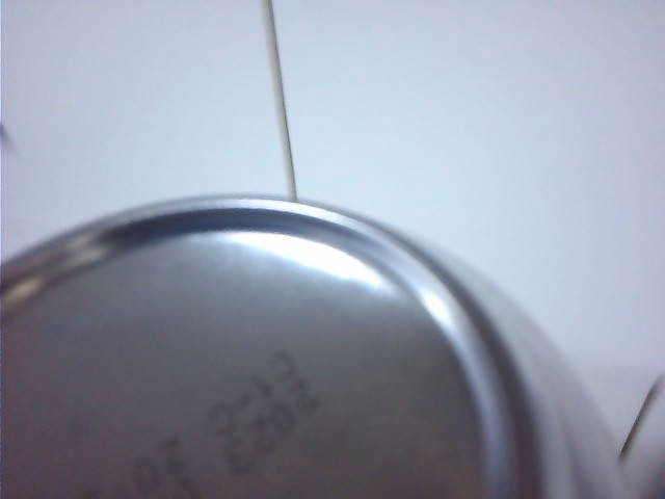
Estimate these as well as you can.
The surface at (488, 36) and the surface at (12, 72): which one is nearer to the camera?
the surface at (488, 36)

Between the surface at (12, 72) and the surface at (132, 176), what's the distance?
10 cm

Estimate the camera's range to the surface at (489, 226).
23 cm

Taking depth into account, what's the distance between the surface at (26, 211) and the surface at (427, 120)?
34 cm

